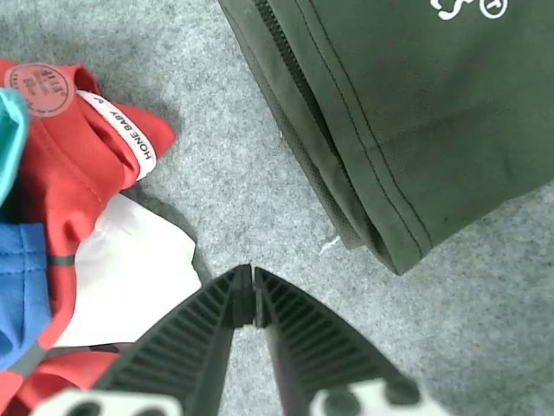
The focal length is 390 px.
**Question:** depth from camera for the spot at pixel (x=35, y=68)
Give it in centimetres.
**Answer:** Looks like 17.8 cm.

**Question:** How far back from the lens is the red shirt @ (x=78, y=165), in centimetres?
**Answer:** It's about 15.8 cm away.

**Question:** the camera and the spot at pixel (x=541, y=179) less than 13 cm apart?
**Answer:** No

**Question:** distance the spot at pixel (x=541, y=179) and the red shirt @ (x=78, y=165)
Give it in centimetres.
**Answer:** Estimated: 19.3 cm.

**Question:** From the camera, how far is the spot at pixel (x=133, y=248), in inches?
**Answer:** The camera is 7.6 in from the spot at pixel (x=133, y=248).

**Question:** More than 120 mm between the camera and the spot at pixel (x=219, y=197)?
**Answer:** Yes

